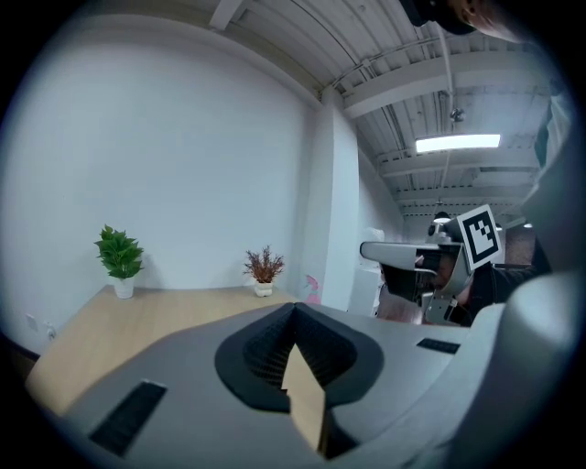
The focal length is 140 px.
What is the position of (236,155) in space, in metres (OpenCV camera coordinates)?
(-0.423, -0.558, 0.881)

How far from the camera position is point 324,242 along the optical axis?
4.008 ft

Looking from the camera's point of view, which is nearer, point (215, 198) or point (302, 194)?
point (215, 198)

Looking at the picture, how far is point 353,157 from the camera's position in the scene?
1.48 m

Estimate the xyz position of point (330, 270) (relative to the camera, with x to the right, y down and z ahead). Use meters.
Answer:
(0.320, 0.353, 1.222)

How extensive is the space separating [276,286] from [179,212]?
0.92m

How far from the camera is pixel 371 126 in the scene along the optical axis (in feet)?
9.43

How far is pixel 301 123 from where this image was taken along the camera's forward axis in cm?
125.5

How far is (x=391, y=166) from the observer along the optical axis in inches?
152.43

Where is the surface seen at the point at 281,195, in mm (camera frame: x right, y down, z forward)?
(-116, -313, 1149)

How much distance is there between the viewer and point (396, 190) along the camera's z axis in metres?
5.23

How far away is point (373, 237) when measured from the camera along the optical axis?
2.22 m

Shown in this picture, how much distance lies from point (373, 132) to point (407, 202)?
3999mm

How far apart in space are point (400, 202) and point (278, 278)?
6729 millimetres

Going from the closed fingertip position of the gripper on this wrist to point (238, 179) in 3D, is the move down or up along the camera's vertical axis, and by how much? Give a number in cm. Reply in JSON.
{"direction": "up", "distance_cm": 42.5}

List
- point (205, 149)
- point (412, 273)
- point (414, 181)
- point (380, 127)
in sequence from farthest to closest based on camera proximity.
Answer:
point (414, 181)
point (380, 127)
point (205, 149)
point (412, 273)

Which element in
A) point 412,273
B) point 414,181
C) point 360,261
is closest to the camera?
point 412,273

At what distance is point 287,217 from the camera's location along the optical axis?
1.20 m

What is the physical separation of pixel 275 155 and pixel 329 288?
1291 millimetres

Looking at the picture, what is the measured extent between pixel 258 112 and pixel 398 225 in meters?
6.67

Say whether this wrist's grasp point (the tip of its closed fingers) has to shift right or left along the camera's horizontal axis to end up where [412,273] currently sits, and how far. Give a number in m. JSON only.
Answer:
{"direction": "right", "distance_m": 0.147}

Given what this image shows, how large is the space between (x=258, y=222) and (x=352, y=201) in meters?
1.04

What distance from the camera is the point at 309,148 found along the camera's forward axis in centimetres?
133.2

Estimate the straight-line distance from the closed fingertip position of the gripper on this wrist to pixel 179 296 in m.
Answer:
0.90

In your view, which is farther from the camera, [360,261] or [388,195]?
[388,195]

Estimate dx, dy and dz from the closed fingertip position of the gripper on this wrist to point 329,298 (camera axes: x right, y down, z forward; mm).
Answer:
(322, 587, 1137)
